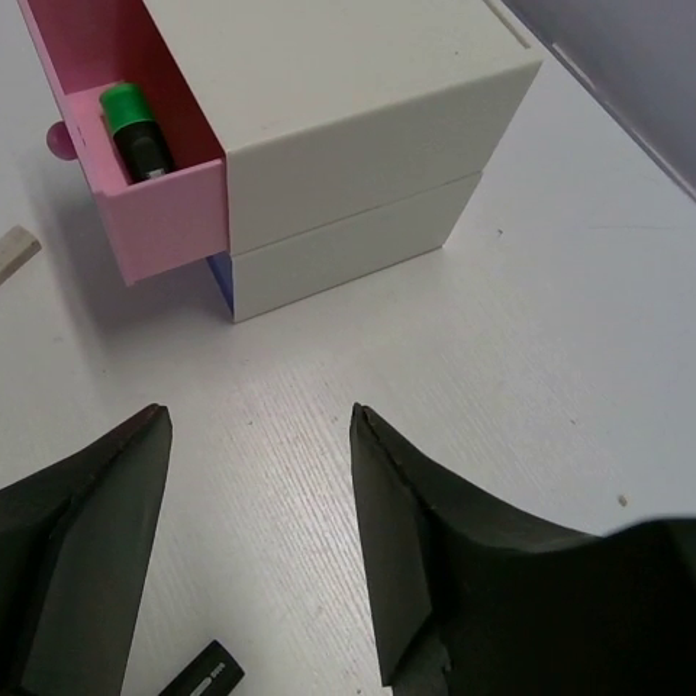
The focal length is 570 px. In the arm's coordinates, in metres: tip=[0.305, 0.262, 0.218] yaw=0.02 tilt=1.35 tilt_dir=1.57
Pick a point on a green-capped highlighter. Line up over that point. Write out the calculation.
Green-capped highlighter: at (132, 126)
Where the gripper would land: (245, 540)
Error right in the image ≈ -0.074 m
Error up in the image ≈ 0.207 m
Image right, in the arm's axes = (cos(yaw), sin(yaw)) = (cos(0.02), sin(0.02)) = (1.000, 0.020)
Image up, in the arm's axes = (-sin(yaw), cos(yaw)) = (-0.020, 1.000)
Move = error right × image right + error up × image up = -0.074 × (1.000, 0.020) + 0.207 × (-0.020, 1.000) = (-0.078, 0.206) m
Target = tip + move = (0.305, 0.262) + (-0.078, 0.206) = (0.227, 0.468) m
Distance to move = √((-0.078)² + 0.206²) = 0.220 m
Lined up before the move (within 0.02 m)? 0.220 ≥ 0.02, so no
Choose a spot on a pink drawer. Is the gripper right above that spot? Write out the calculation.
Pink drawer: at (164, 224)
Where the gripper would land: (245, 540)
Error right in the image ≈ -0.046 m
Error up in the image ≈ 0.122 m
Image right, in the arm's axes = (cos(yaw), sin(yaw)) = (cos(0.02), sin(0.02)) = (1.000, 0.020)
Image up, in the arm's axes = (-sin(yaw), cos(yaw)) = (-0.020, 1.000)
Move = error right × image right + error up × image up = -0.046 × (1.000, 0.020) + 0.122 × (-0.020, 1.000) = (-0.048, 0.121) m
Target = tip + move = (0.305, 0.262) + (-0.048, 0.121) = (0.257, 0.383) m
Distance to move = √((-0.048)² + 0.121²) = 0.130 m
Lined up (within 0.02 m)? 0.130 ≥ 0.02, so no
